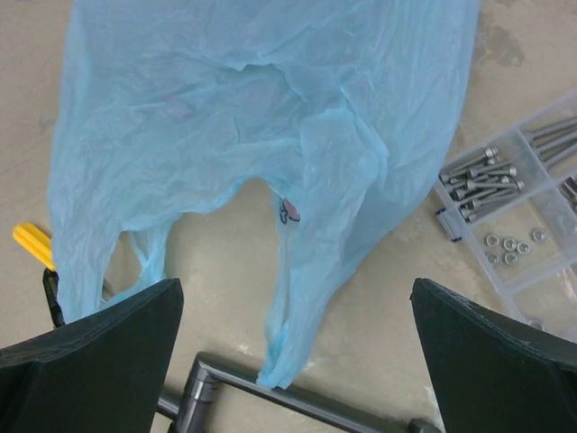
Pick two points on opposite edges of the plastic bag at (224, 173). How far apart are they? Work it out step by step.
Real size: about 27.5 cm
Endpoints: (52, 151), (422, 200)
Apparent size = sqrt((422 - 52)^2 + (200 - 151)^2) = 373 px
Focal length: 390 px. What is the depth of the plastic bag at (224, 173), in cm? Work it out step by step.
Distance from the camera = focal length * real size / apparent size = 390 * 27.5 / 373 = 28.8 cm
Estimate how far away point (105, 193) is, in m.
0.282
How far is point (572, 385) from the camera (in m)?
0.062
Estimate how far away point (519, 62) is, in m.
0.312
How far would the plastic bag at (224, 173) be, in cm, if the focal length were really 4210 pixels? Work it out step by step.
Distance from the camera = focal length * real size / apparent size = 4210 * 27.5 / 373 = 310.4 cm
